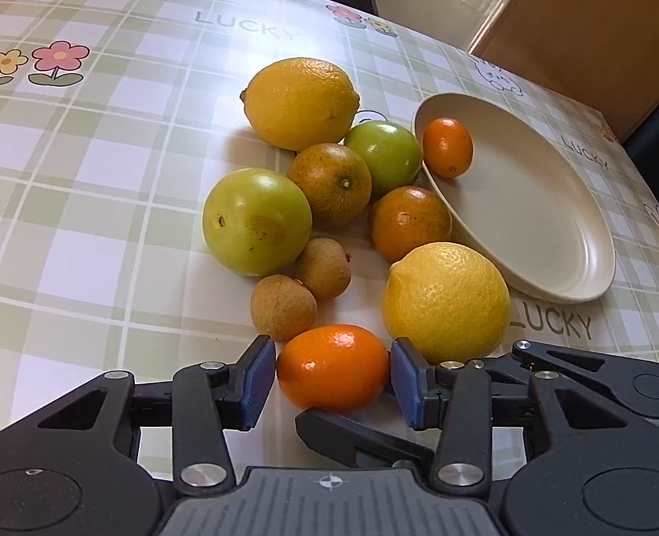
Seen from the camera, the point at (343, 11) lies at a depth of 39.8 centimeters.
The point at (452, 4) lies at roughly 111.7 centimeters from the camera.
The range from the camera to the point at (280, 395) is 16.9 centimeters.
The point at (582, 170) is more remote from the camera than the point at (44, 459) by 35.1 centimeters.
From the lens, the point at (441, 298) is about 16.9 centimeters away.
Looking through the camera, the point at (104, 130) is about 20.3 centimeters away.
